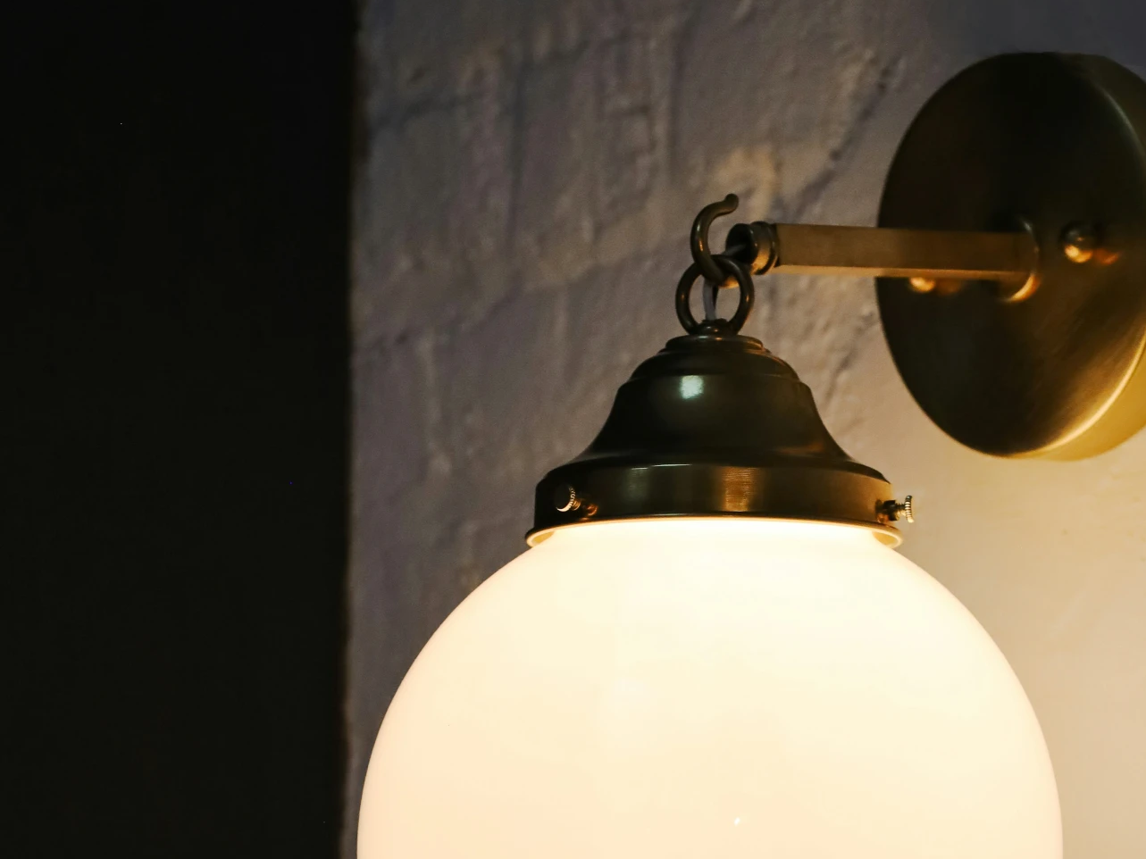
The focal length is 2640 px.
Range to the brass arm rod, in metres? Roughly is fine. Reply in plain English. From the viewpoint of this photo, the brass arm rod is 0.86 m away.
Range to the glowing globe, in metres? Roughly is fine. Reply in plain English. From the viewpoint of this photo, the glowing globe is 0.71 m away.
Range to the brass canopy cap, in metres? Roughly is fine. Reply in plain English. From the viewpoint of this photo, the brass canopy cap is 0.76 m away.
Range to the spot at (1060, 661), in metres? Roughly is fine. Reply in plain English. From the viewpoint of this photo, the spot at (1060, 661) is 0.95 m away.
